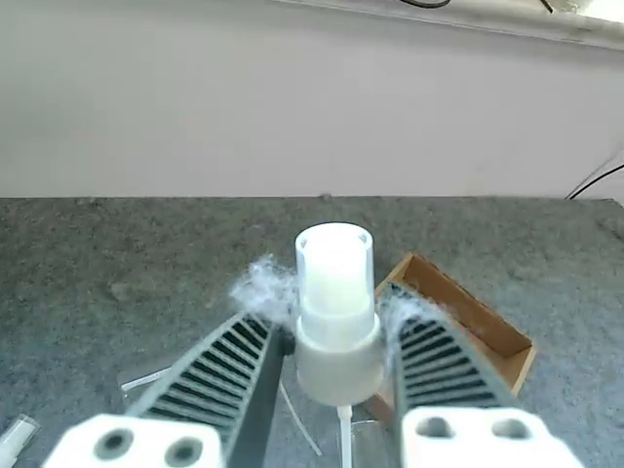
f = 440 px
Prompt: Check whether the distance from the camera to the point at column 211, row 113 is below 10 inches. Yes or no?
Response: no

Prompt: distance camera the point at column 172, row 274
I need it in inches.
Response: about 17.5 inches

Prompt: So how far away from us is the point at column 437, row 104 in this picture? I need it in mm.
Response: about 472 millimeters

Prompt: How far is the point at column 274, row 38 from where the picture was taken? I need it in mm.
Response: about 376 millimeters

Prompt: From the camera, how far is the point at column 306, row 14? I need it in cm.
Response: about 36.4 centimeters

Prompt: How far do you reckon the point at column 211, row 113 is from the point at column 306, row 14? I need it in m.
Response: about 0.130 meters

